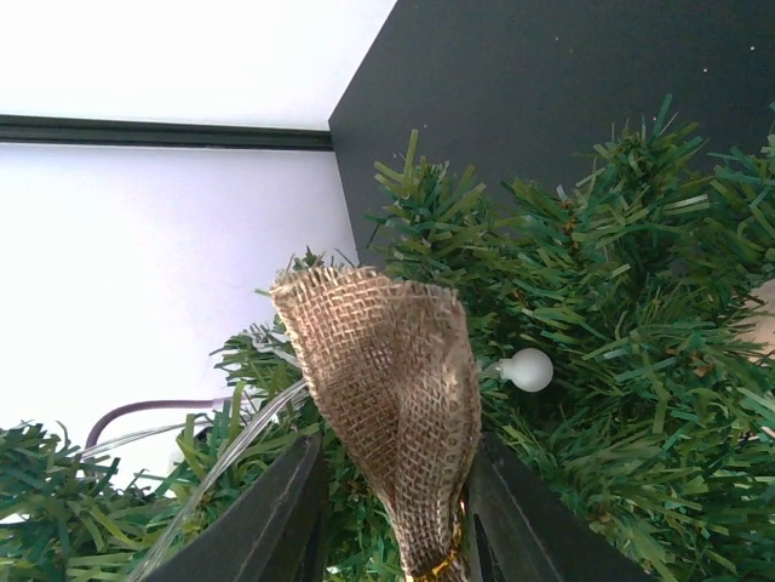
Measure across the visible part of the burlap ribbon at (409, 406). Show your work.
True size ≈ 5.4 cm
Edges: (353, 269), (459, 527)
Apparent size = sqrt((459 - 353)^2 + (527 - 269)^2) = 279 px
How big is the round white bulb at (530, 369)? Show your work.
True size ≈ 1.6 cm
Edges: (510, 380), (550, 360)
Apparent size = sqrt((550 - 510)^2 + (380 - 360)^2) = 45 px
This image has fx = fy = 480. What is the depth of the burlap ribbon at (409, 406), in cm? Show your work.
Distance = focal length * true size / apparent size = 480 * 5.4 / 279 = 9.3 cm
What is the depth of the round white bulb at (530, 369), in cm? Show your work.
Distance = focal length * true size / apparent size = 480 * 1.6 / 45 = 17.1 cm
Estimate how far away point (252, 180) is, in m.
0.852
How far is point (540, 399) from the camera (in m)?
0.177
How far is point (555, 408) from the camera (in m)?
0.177
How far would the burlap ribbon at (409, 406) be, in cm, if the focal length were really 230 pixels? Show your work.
Distance = focal length * true size / apparent size = 230 * 5.4 / 279 = 4.5 cm
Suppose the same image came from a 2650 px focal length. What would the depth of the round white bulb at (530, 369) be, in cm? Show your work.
Distance = focal length * true size / apparent size = 2650 * 1.6 / 45 = 94.2 cm
